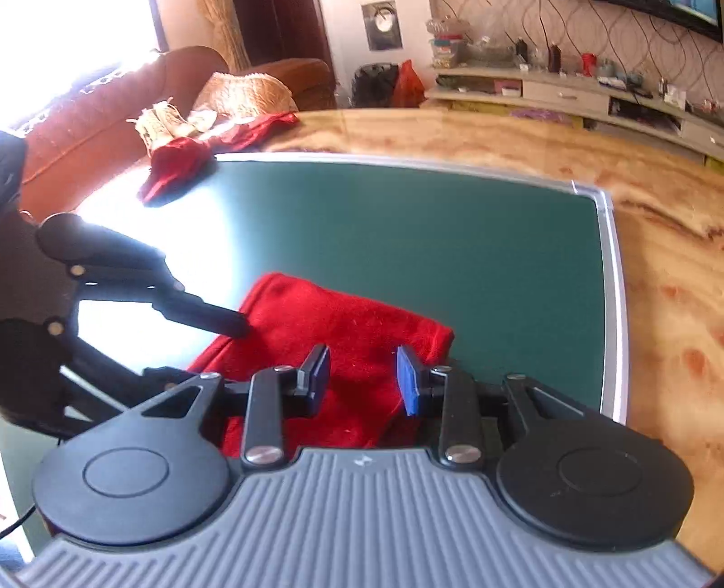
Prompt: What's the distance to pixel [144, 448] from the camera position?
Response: About 50 millimetres.

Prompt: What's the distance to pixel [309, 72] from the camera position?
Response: About 1393 millimetres.

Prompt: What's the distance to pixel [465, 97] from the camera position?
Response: About 1578 millimetres.

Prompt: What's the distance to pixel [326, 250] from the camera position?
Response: About 290 millimetres.

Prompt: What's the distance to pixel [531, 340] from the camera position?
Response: About 190 millimetres.

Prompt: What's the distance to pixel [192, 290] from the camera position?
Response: About 282 millimetres.

